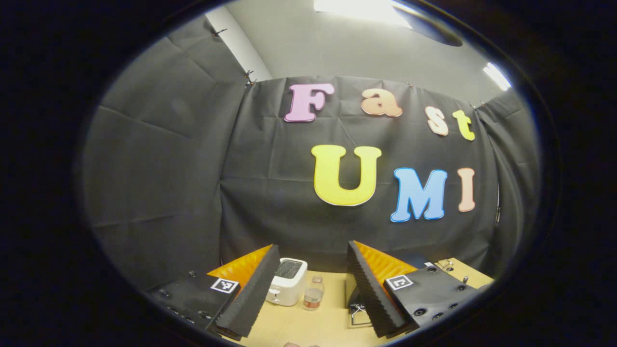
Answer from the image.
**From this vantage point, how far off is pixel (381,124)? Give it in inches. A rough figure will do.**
Roughly 29 inches from the viewpoint.

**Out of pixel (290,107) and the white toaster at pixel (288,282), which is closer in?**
The white toaster at pixel (288,282) is nearer.

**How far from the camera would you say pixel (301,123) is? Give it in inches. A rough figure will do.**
About 32 inches.

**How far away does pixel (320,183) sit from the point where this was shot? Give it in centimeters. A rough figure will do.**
74 centimeters, roughly.

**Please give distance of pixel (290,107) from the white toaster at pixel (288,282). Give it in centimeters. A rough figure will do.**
Approximately 100 centimeters.

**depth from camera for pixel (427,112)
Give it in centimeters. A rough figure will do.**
69 centimeters from the camera.

